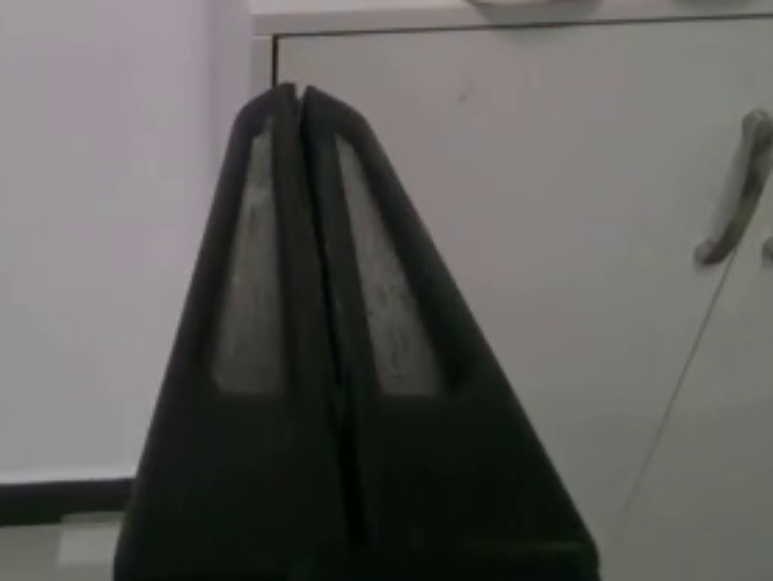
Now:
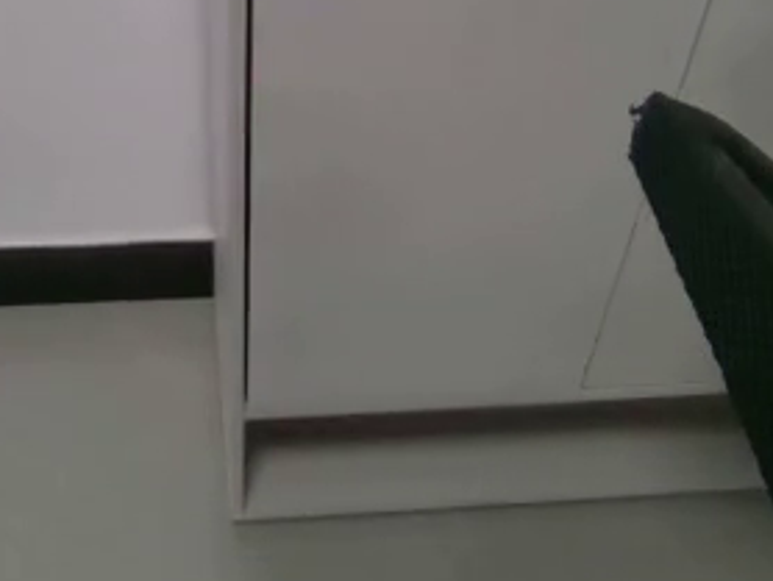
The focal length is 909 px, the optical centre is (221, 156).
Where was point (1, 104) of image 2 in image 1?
[31, 374]
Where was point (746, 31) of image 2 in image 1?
[677, 457]
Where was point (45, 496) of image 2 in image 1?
out of view
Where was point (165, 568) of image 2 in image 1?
out of view
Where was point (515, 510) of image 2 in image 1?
out of view
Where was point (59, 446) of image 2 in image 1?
out of view
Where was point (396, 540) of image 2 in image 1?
out of view
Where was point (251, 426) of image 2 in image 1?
out of view
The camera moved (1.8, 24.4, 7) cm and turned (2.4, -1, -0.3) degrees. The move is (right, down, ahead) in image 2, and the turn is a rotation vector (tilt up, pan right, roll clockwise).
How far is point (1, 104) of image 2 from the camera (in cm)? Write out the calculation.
Same point in image 1: (31, 374)
Lens distortion: small
With the camera's turn undone = (31, 374) rotated by (-2.4, 1, 0.3) degrees = (44, 413)
Shift in y = 413 - 104 = 309 px
Pixels from centre = 413 - 156 = 257 px
Depth = (focal length × move down - pixels from centre × move ahead) / shift = (909 × 24.4 - 257 × 7) / 309 = (22179.6 - 1799) / 309 = 20380.6 / 309 = 66.0 cm
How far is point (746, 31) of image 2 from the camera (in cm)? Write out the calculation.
Same point in image 1: (677, 457)
Lens distortion: small
With the camera's turn undone = (677, 457) rotated by (-2.4, 1, 0.3) degrees = (702, 505)
Shift in y = 505 - 31 = 474 px
Pixels from centre = 505 - 156 = 349 px
Depth = (focal length × move down - pixels from centre × move ahead) / shift = (909 × 24.4 - 349 × 7) / 474 = (22179.6 - 2443) / 474 = 19736.6 / 474 = 41.6 cm
